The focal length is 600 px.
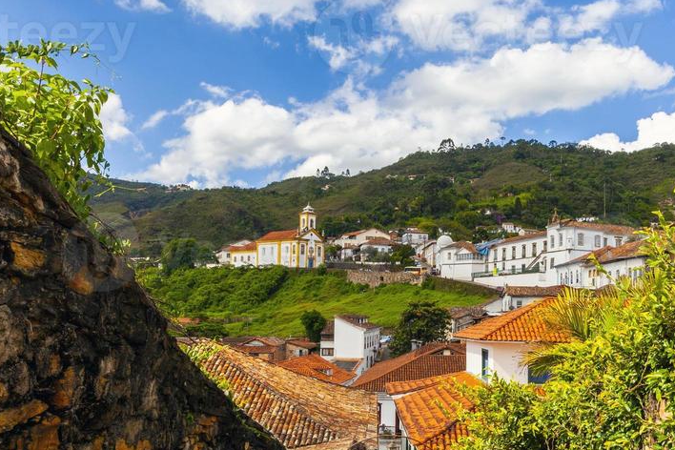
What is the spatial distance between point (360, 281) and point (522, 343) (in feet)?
183

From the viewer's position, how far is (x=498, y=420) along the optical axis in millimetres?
6637

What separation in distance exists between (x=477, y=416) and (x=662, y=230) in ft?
13.4

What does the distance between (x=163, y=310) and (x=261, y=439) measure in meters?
1.59

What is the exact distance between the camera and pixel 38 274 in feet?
8.92

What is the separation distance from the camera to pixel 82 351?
292 centimetres

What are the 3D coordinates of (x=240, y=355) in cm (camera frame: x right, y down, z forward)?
(-264, 379, 1731)

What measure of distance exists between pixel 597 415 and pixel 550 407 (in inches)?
42.5

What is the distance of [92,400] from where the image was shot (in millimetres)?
3008

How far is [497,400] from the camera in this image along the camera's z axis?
6.70 metres

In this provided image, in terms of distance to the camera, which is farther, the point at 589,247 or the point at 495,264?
the point at 495,264

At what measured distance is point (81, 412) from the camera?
293 centimetres

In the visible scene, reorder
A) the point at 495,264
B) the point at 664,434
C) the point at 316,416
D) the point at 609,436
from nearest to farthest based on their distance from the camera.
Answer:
the point at 664,434 → the point at 609,436 → the point at 316,416 → the point at 495,264

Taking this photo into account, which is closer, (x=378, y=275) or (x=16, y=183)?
(x=16, y=183)

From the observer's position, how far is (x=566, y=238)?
5908cm

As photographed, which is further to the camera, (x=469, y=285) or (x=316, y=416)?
(x=469, y=285)

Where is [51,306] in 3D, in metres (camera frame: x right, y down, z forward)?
(-1.21, 0.37, 2.77)

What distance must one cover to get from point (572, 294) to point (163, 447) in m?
6.12

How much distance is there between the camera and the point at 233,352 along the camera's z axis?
17.4 metres

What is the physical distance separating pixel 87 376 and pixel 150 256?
5.68 feet

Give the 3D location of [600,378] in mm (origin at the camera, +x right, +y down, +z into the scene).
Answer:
(2254, 1320, 4747)

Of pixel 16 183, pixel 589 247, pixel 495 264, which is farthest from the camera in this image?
pixel 495 264

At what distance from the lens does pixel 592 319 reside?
254 inches
